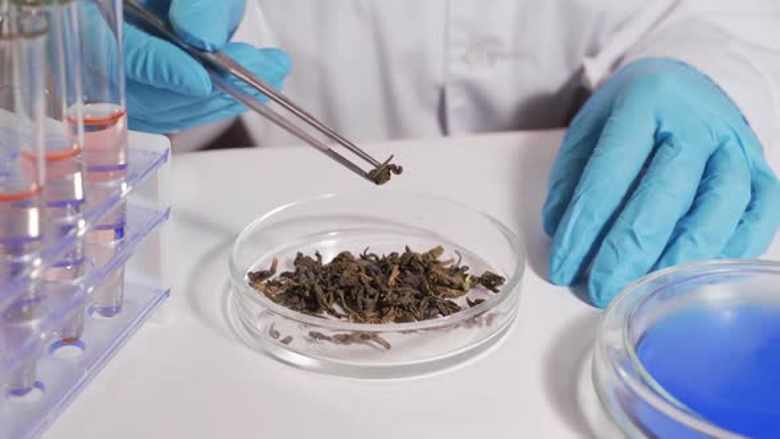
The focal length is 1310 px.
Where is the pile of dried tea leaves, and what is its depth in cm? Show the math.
Location: (374, 286)
Edges: (250, 283), (501, 283)
Size in pixels = 501 - 250 = 251 px
True size ≈ 8.6 cm
Distance from the camera = focal length * true size / size in pixels = 1310 * 8.6 / 251 = 44.9 cm
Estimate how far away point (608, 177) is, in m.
0.477
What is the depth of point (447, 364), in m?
0.426
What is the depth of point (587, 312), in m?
0.459
